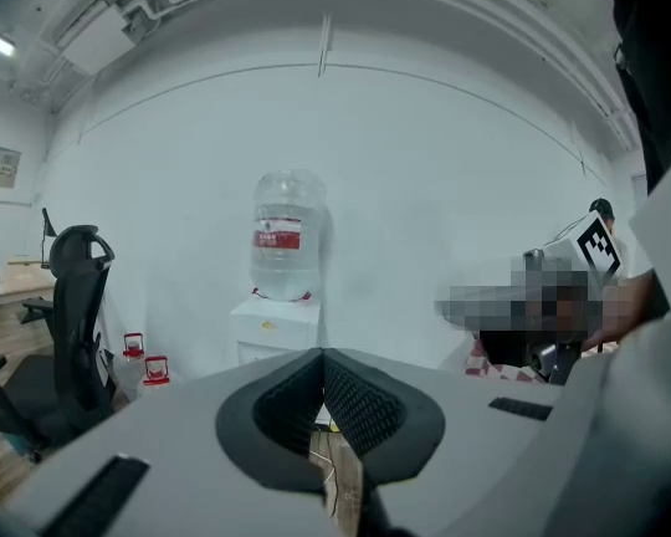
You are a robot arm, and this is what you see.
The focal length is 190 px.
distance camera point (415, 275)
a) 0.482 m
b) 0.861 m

b)

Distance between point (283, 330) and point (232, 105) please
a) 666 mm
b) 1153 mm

b)

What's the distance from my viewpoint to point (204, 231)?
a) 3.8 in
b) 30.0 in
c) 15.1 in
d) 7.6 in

b)

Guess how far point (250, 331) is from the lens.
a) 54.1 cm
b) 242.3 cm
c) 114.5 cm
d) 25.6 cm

a)

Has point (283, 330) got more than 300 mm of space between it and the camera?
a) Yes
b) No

a)

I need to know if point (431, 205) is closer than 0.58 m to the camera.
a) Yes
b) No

b)

